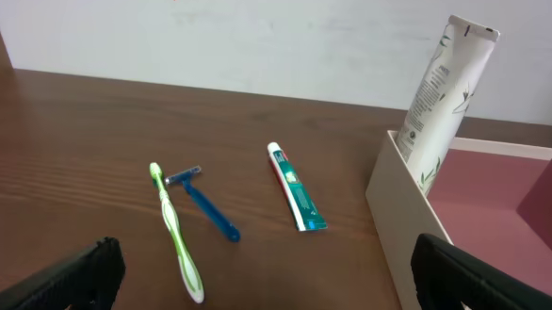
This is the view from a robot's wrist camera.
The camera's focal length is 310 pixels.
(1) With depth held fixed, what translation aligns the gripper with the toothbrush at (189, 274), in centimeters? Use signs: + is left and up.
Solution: +5.8, -13.8
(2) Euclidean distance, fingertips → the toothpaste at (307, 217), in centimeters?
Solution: 23.8
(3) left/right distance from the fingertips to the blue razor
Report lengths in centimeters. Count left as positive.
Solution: +9.5
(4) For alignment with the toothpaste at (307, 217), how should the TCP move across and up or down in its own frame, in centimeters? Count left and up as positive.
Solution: -5.0, -14.1
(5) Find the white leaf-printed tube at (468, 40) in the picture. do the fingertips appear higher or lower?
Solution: lower
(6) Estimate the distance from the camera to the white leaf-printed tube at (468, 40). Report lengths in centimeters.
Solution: 24.1
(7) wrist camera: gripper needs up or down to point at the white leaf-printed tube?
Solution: up
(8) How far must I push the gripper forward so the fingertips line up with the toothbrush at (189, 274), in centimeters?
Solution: 10.9
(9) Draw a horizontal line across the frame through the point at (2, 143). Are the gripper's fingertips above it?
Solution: no
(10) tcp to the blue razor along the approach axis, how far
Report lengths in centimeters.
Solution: 24.1
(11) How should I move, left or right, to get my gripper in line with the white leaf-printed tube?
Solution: right
